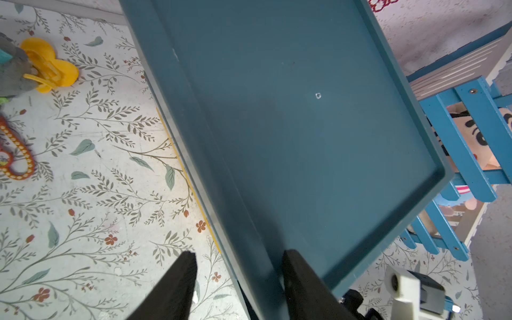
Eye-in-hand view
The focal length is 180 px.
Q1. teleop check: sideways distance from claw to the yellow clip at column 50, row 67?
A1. My estimate is 28.4 cm to the left.

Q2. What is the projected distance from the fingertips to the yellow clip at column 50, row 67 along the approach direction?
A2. Close to 23.0 cm.

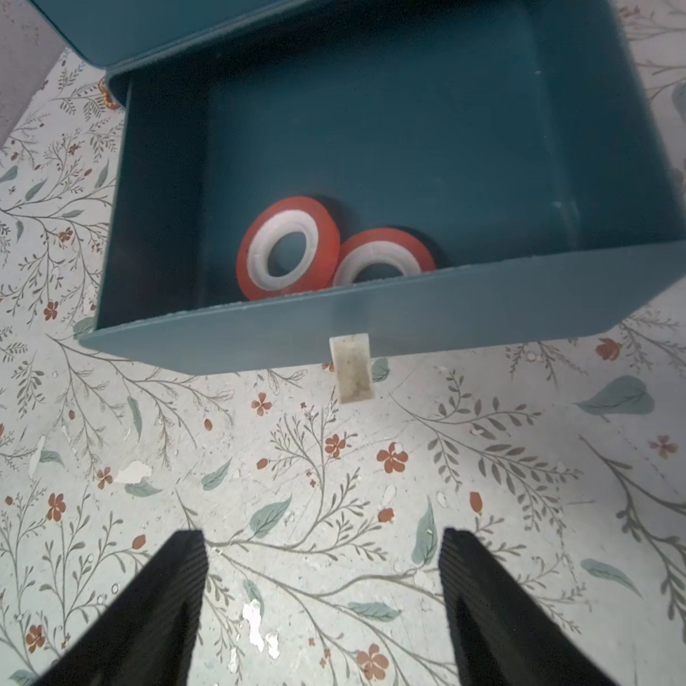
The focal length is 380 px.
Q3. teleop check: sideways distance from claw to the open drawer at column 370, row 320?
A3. My estimate is 1.5 cm to the right.

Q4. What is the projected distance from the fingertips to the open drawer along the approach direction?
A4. Close to 5.4 cm.

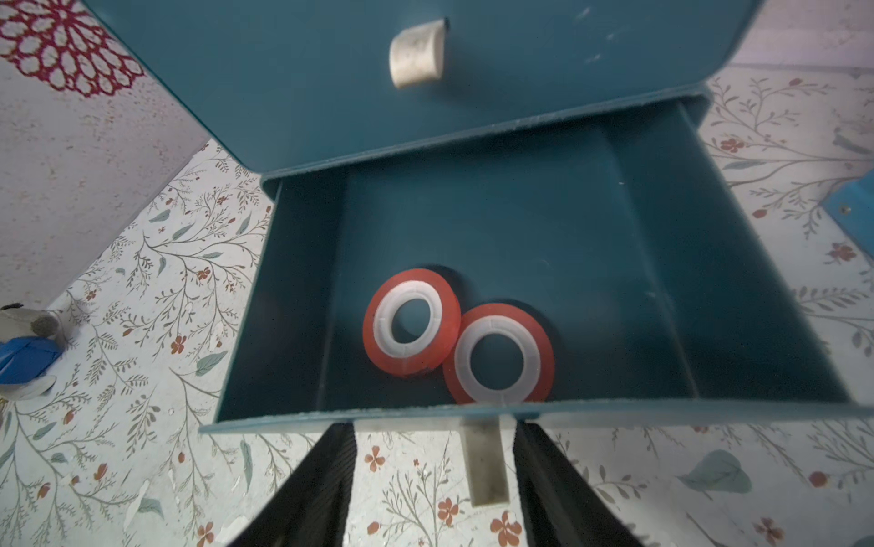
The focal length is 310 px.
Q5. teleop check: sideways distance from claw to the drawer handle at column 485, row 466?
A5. My estimate is 1.7 cm to the right.

